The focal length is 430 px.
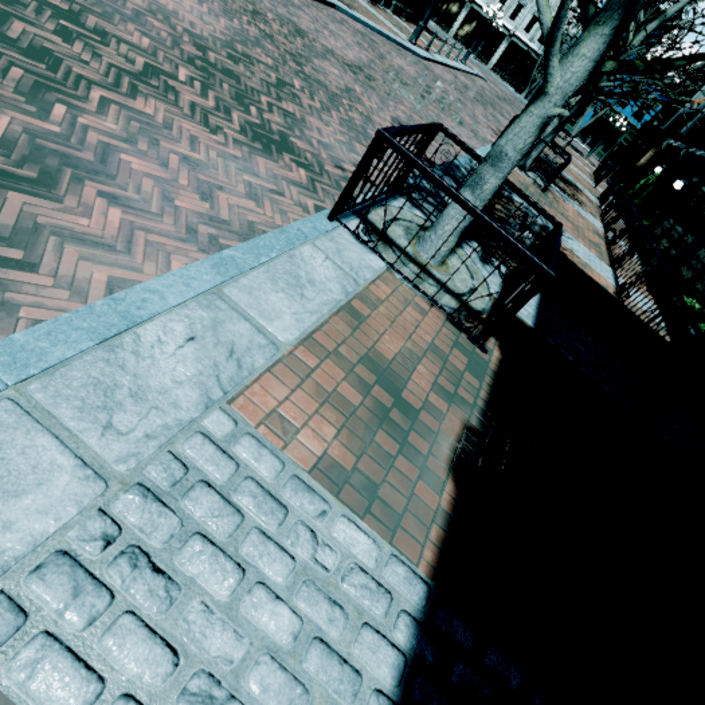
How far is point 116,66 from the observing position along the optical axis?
4406 millimetres

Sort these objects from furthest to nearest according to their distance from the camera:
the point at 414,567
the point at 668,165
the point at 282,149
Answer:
the point at 668,165 → the point at 282,149 → the point at 414,567

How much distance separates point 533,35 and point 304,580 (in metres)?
49.4

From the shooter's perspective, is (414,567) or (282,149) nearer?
(414,567)

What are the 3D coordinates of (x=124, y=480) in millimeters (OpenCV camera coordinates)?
(-985, 546, 1985)

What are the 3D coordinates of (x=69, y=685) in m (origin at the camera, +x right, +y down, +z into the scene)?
(-0.91, 1.07, 1.54)

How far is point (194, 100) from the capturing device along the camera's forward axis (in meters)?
4.80

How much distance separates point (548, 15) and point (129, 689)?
15.8ft

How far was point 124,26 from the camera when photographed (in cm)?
507

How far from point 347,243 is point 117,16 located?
13.7ft

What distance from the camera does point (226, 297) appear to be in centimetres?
296

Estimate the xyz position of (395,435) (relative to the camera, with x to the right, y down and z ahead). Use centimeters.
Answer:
(30, 56, 298)

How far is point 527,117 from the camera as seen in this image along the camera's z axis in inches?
152

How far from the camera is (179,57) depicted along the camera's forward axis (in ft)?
17.4

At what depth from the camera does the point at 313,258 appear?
12.4ft

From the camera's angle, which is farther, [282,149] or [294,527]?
[282,149]

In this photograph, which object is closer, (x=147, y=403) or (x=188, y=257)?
(x=147, y=403)

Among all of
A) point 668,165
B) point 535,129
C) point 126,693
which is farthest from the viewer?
point 668,165

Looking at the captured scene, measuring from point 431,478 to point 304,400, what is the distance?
1.00 meters

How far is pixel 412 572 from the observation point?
7.83 feet

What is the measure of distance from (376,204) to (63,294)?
11.8 ft

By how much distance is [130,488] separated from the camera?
1.98 m

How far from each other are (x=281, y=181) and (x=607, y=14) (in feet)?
11.0
